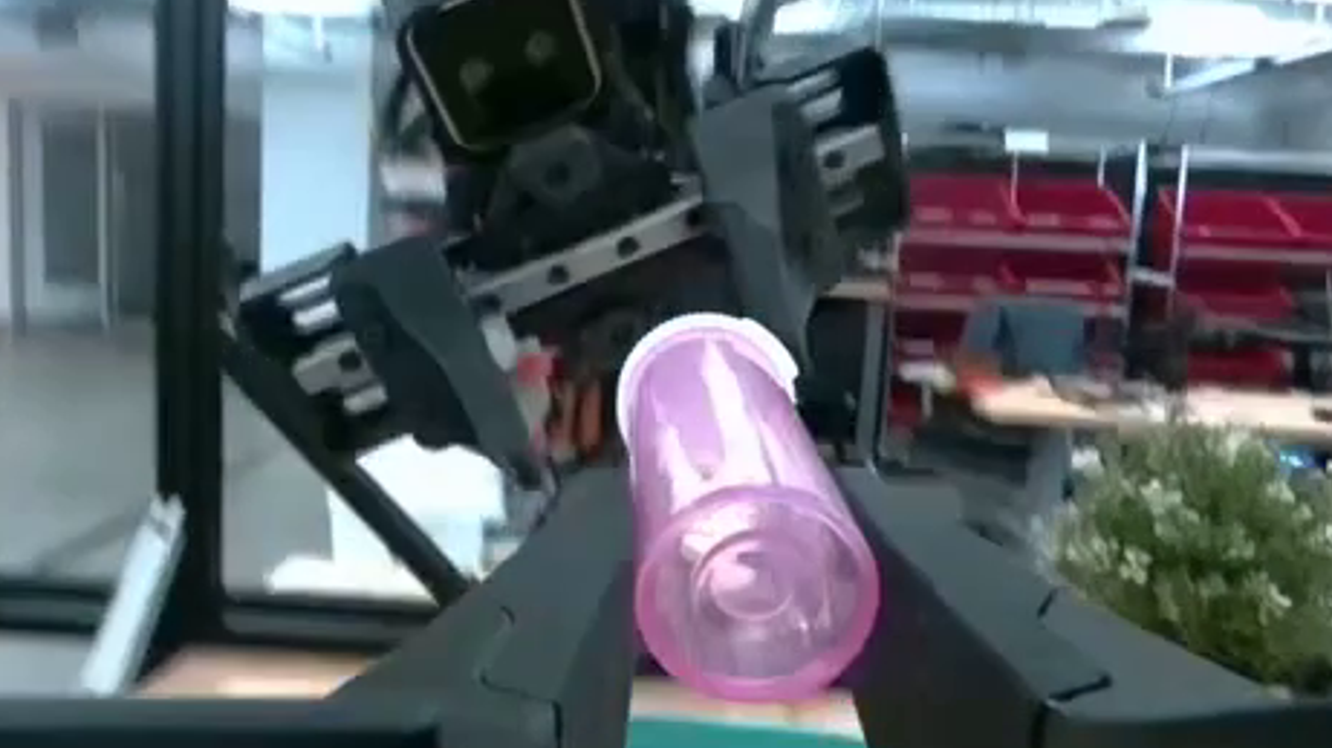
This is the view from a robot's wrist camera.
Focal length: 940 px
(1) The pink medicine bottle — how wide is it in reality?
Solution: 2.0 centimeters
